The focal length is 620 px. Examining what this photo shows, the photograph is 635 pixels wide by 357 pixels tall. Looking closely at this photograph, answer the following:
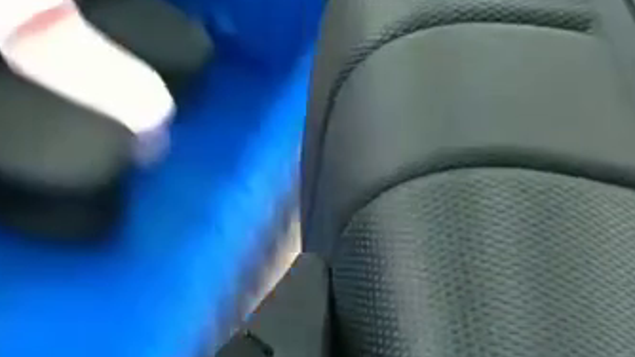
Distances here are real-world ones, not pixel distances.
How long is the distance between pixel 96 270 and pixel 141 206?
0.07 metres

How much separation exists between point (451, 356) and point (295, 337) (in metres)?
0.02

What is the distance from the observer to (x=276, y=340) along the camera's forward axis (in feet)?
0.24

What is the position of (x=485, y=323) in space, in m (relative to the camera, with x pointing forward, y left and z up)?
(0.070, -0.019, -0.016)

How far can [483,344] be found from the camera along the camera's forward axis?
0.224ft

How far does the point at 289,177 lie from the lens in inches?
14.06

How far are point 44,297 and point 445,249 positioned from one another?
0.45 m

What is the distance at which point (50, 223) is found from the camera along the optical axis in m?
0.47

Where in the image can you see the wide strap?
(502,225)

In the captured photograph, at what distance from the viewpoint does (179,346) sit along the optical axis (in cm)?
25.8

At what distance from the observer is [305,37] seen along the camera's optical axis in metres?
0.62

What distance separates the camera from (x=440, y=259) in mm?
76

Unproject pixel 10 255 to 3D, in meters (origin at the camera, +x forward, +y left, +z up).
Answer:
(0.476, 0.245, -0.061)

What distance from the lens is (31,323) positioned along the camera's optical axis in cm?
44.3

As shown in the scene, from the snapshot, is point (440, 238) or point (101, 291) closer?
point (440, 238)

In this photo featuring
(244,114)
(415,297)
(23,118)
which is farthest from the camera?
(244,114)

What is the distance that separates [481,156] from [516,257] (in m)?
0.01

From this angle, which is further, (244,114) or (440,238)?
(244,114)
